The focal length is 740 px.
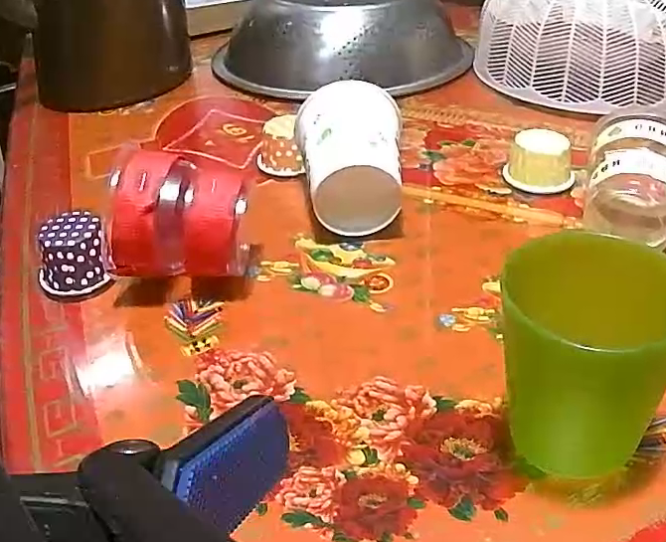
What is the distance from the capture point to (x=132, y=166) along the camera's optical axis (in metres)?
0.374

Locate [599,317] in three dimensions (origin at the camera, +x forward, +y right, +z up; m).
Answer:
(0.281, 0.105, -0.019)

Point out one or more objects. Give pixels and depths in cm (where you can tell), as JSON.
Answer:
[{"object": "white mesh food cover", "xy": [593, 42]}, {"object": "red-banded clear cup", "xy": [170, 207]}, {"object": "clear labelled cup", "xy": [638, 176]}, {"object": "upturned metal colander", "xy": [345, 37], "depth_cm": 62.3}, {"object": "green plastic cup", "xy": [593, 355], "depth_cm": 22.8}, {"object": "white paper cup", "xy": [350, 156], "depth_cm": 40.8}]

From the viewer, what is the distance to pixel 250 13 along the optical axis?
66.0 cm

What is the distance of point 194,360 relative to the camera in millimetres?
360

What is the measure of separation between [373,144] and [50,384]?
220 mm

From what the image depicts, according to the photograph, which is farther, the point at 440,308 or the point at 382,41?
the point at 382,41

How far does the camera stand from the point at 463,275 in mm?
406

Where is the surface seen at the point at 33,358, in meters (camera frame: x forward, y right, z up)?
(0.364, -0.159, -0.046)

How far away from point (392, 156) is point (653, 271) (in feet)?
0.624

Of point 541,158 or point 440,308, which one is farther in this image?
point 541,158

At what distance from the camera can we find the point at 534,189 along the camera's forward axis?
0.471 metres

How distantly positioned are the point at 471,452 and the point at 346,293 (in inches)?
4.92

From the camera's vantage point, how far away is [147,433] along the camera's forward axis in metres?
0.321

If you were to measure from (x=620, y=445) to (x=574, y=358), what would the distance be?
0.189ft

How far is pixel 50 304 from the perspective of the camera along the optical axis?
401 mm

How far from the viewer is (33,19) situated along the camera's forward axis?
59.1 centimetres
